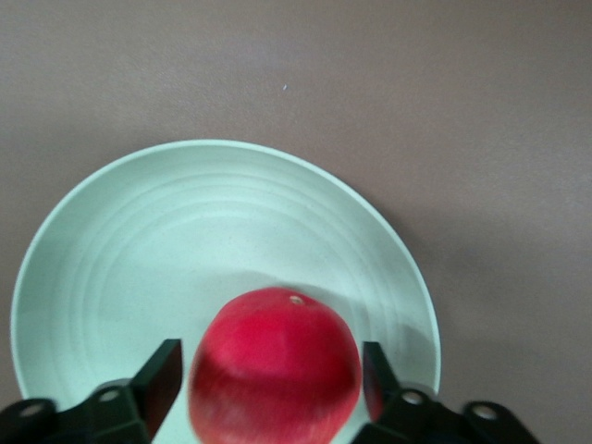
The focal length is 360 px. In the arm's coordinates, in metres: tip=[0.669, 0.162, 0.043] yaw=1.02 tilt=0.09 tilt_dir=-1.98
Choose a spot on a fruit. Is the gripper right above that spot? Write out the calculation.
Fruit: pixel (276, 375)
Going straight down, the gripper lands at: (274, 353)
Offset right in the picture ≈ 0.006 m
Offset up in the picture ≈ 0.009 m (as if seen from straight overhead; perspective puts the point's pixel below the landing spot)
Picture right, in the arm's axes = (cos(yaw), sin(yaw)) = (cos(1.02), sin(1.02)) = (0.523, 0.852)
Picture up, in the arm's axes = (-sin(yaw), cos(yaw)) = (-0.852, 0.523)
Move = offset right · picture right + offset up · picture up = 0.006 · (0.523, 0.852) + 0.009 · (-0.852, 0.523) = (-0.005, 0.010) m
New position = tip + move = (0.669, 0.162) + (-0.005, 0.010) = (0.664, 0.172) m
Distance to move = √((-0.005)² + 0.010²) = 0.011 m
Lined up (within 0.02 m)? 0.011 < 0.02, so yes
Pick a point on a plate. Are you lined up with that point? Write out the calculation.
Plate: pixel (186, 226)
Going straight down, the gripper lands at: (274, 353)
Offset right in the picture ≈ -0.055 m
Offset up in the picture ≈ 0.053 m
Picture right, in the arm's axes = (cos(yaw), sin(yaw)) = (cos(1.02), sin(1.02)) = (0.523, 0.852)
Picture up, in the arm's axes = (-sin(yaw), cos(yaw)) = (-0.852, 0.523)
Move = offset right · picture right + offset up · picture up = -0.055 · (0.523, 0.852) + 0.053 · (-0.852, 0.523) = (-0.074, -0.019) m
New position = tip + move = (0.669, 0.162) + (-0.074, -0.019) = (0.595, 0.143) m
Distance to move = √((-0.074)² + (-0.019)²) = 0.076 m
Lined up (within 0.02 m)? 0.076 ≥ 0.02, so no
